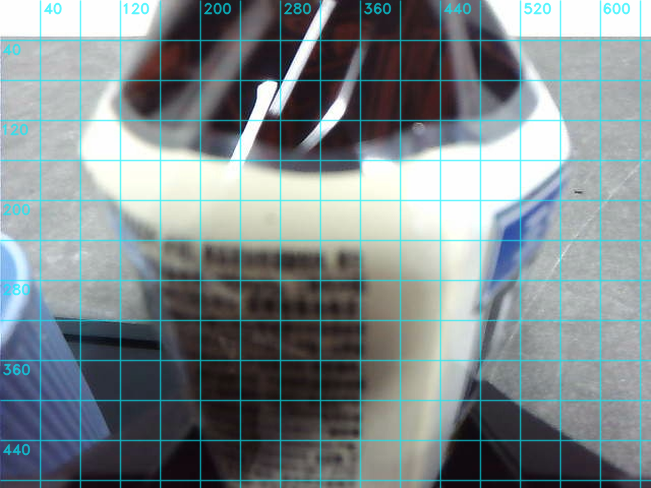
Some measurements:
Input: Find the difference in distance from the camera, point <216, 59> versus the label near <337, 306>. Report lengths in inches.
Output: How much farther point <216, 59> is than the label near <337, 306> from the camera: 3.9 inches.
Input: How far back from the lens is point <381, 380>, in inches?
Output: The scene depth at point <381, 380> is 1.8 inches.
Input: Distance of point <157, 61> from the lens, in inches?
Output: Measured from the camera, point <157, 61> is 6.9 inches away.
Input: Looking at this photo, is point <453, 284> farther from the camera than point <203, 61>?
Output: yep
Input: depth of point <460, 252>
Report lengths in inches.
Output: From the lens, point <460, 252> is about 8.3 inches away.
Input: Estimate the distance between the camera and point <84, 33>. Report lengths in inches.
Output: The camera sees point <84, 33> at a depth of 21.4 inches.
